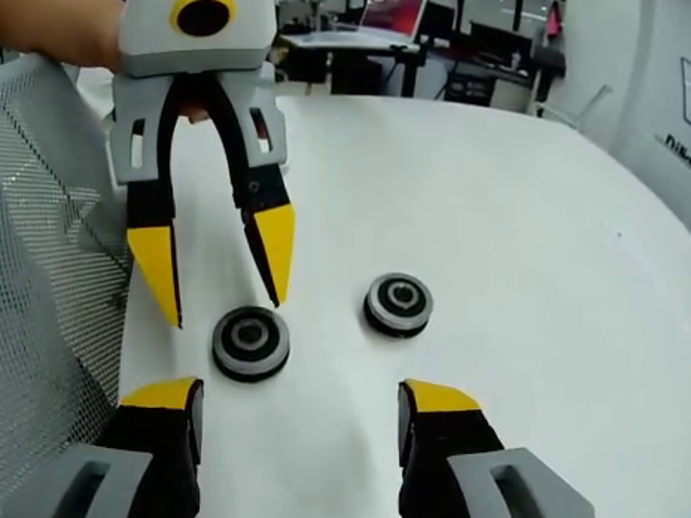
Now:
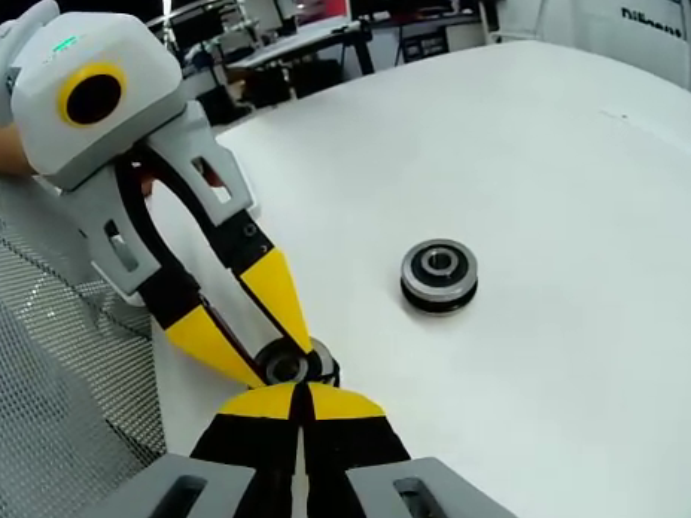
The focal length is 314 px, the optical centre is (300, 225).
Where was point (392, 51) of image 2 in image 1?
[438, 82]
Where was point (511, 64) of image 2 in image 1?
[541, 142]
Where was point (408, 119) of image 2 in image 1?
[426, 156]
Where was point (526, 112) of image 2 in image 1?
[533, 193]
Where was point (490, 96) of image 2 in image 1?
[508, 164]
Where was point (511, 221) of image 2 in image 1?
[477, 284]
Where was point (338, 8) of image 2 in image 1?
[406, 25]
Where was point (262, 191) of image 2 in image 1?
hidden
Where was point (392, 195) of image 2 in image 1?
[385, 220]
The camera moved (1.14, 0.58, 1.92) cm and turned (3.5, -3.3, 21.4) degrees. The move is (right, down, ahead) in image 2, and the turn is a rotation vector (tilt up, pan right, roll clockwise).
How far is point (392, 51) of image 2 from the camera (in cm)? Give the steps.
Same point in image 1: (438, 82)
Lens distortion: too large to triangulate
Estimated depth ≈ 167.1 cm
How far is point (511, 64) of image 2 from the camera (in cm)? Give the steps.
Same point in image 1: (541, 142)
Lens distortion: too large to triangulate
Estimated depth ≈ 47.3 cm
